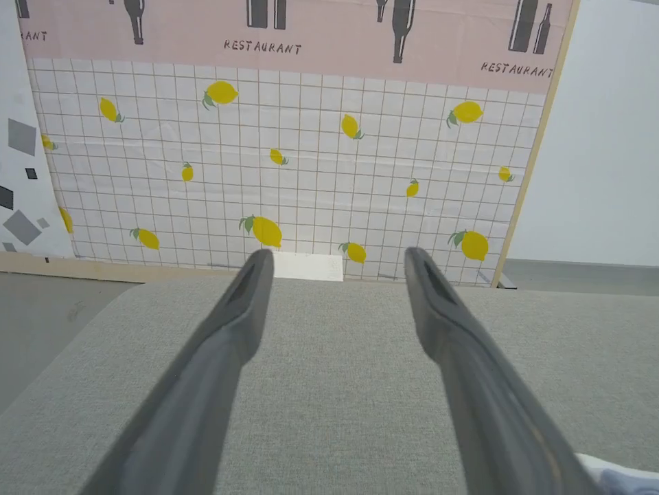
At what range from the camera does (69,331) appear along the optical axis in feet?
2.58

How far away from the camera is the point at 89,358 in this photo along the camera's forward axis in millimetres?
304

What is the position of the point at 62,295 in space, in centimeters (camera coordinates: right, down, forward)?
(-73.3, 13.3, 89.8)

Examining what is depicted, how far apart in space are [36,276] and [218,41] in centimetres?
86.0

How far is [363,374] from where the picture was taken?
290 millimetres

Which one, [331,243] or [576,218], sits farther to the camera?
[576,218]

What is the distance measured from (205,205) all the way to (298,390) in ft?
2.28

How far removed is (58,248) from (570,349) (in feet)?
3.79

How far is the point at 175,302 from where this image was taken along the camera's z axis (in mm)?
379

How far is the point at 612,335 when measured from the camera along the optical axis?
0.36m

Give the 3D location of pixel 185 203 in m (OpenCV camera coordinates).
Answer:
(-0.371, -0.115, 0.856)

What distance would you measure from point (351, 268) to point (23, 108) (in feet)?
2.92

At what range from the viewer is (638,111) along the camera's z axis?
2.983 ft

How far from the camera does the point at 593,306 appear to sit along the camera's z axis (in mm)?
420

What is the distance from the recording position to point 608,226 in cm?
106.3

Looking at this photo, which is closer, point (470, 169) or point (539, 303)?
point (539, 303)
